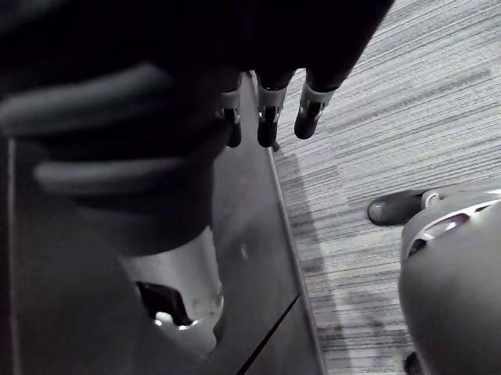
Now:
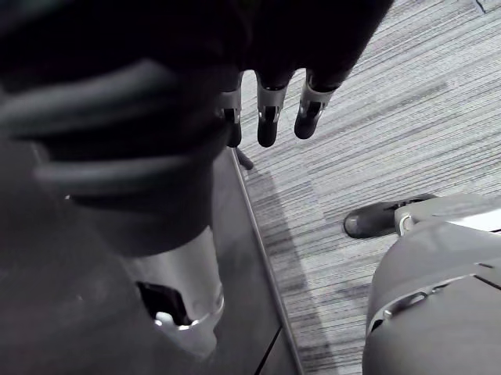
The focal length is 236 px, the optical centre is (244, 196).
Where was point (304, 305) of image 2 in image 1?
[319, 287]
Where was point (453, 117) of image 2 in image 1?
[494, 106]
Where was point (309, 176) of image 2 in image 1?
[336, 161]
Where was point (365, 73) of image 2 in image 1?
[404, 56]
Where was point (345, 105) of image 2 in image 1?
[380, 89]
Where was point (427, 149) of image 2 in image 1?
[464, 138]
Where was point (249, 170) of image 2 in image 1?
[275, 152]
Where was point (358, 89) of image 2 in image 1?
[395, 73]
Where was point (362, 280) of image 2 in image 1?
[381, 267]
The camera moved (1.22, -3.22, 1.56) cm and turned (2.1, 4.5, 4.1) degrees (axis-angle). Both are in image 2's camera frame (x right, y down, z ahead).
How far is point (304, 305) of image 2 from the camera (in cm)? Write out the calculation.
Match in image 1: (319, 287)
Lens distortion: small
With the camera's turn undone = (319, 287) rotated by (-2.1, -4.5, -4.1) degrees = (306, 290)
Parallax in y = 290 - 305 = -15 px
Pixels from centre = 290 - 196 = 94 px
Depth = (focal length × move down - pixels from centre × move ahead) / parallax = (236 × (-3.22) - 94 × 1.56) / (-15) = (-759.92 - 146.64) / (-15) = -906.56 / (-15) = 60.4 cm
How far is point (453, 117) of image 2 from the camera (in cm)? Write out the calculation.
Match in image 1: (494, 106)
Lens distortion: too large to triangulate
Depth by eye ≈ 50.8 cm
